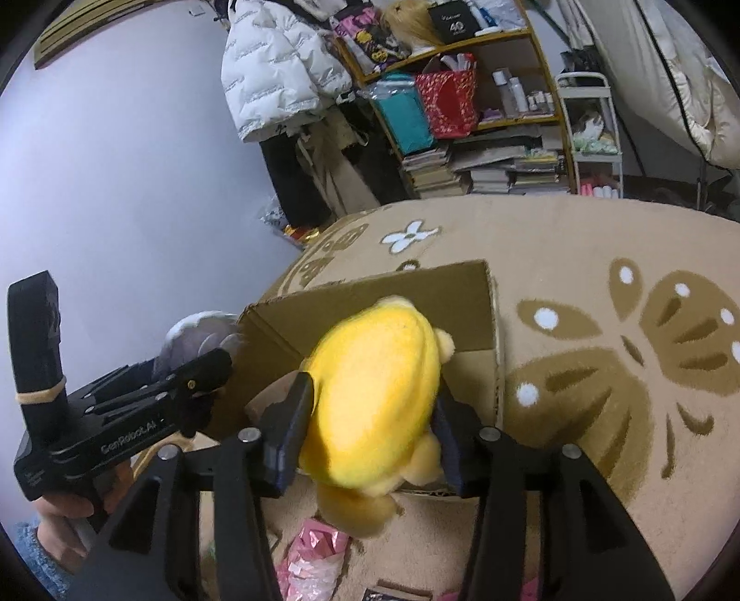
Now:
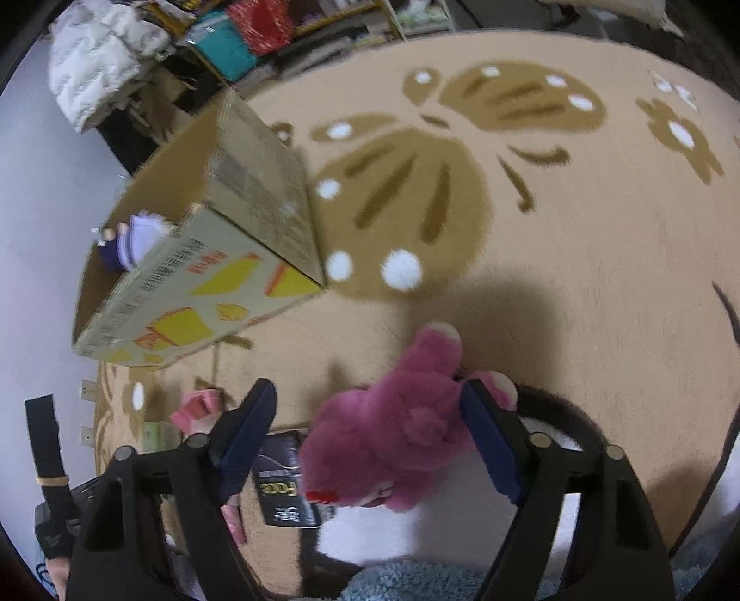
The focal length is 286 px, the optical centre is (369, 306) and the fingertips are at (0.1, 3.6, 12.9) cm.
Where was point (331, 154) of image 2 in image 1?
[534, 347]
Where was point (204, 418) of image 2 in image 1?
[330, 557]
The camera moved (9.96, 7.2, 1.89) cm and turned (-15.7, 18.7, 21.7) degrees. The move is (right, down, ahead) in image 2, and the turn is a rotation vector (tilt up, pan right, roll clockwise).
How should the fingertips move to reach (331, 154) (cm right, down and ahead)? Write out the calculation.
In image 1: (534, 347)
Lens distortion: too large to triangulate
Estimated depth: about 24.3 cm
Right of the camera: about -3.6 cm
Down from the camera: about -14.5 cm
From the fingertips = (right, down, depth) - fingertips = (-3.6, -14.5, 24.3) - (0.1, 3.6, 12.9) = (-3.7, -18.1, 11.4) cm
Between the fingers? no
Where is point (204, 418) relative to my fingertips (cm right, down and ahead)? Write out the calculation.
In image 1: (330, 557)
Lens distortion: too large to triangulate
Estimated depth: about 17.7 cm
Right of the camera: about -12.4 cm
Down from the camera: about 8.4 cm
From the fingertips = (right, down, depth) - fingertips = (-12.4, 8.4, 17.7) - (0.1, 3.6, 12.9) = (-12.5, 4.8, 4.8) cm
Between the fingers? no
